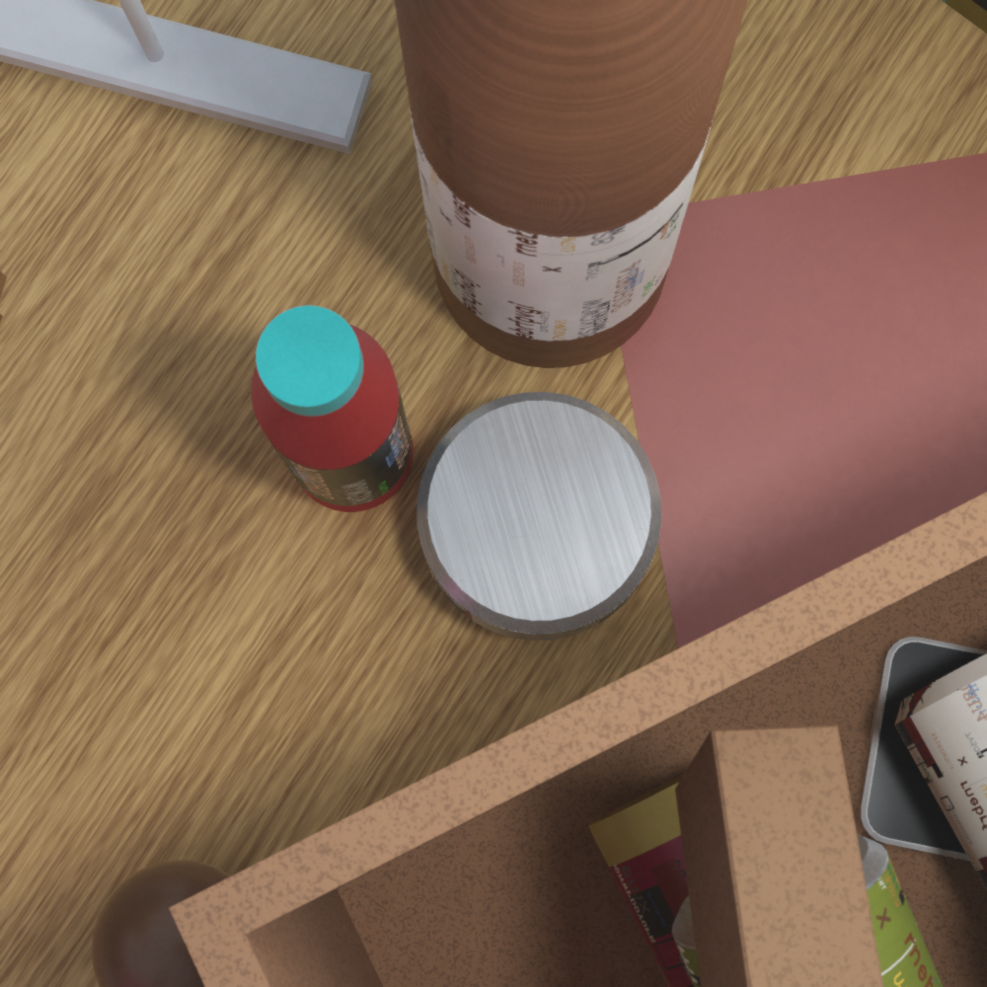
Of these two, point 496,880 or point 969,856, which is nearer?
point 969,856

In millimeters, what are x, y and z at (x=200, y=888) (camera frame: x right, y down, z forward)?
(-96, 129, 582)

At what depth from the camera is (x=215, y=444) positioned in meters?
0.655

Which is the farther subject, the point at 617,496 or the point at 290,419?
the point at 617,496

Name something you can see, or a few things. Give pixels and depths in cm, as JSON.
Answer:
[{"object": "bottle", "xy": [332, 409], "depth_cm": 52.1}]

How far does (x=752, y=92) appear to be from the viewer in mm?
676

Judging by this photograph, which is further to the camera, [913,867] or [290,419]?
[913,867]

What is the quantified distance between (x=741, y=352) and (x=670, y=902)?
206mm

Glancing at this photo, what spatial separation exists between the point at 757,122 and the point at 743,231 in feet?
0.142

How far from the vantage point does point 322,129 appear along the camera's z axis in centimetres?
66.2

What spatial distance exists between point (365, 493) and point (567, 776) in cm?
12.3

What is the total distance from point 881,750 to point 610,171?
261 millimetres

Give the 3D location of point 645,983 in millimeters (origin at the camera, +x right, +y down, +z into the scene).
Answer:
(53, 170, 617)

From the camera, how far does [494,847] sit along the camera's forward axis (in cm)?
62.6

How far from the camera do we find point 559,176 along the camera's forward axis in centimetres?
45.6

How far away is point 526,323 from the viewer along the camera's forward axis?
1.966 ft

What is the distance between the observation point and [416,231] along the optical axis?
2.191 ft

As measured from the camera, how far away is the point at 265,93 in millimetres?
665
